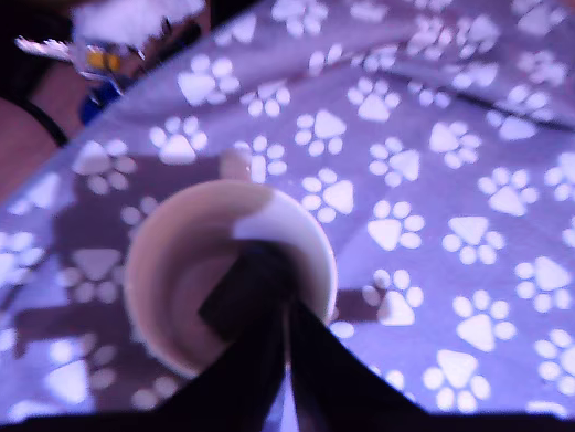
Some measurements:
Q1. Where in the image can you see the coffee cup?
A1. (173,266)

Q2. how far the surface at (247,248) from the surface at (59,235)
Use inches.
A2. 4.0 inches

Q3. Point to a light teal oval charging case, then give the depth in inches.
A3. light teal oval charging case not visible

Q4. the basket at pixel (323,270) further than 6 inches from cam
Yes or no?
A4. not visible

Q5. Which of the surface at (256,404) or the surface at (13,166) is the shorter distance from the camera?
A5. the surface at (256,404)

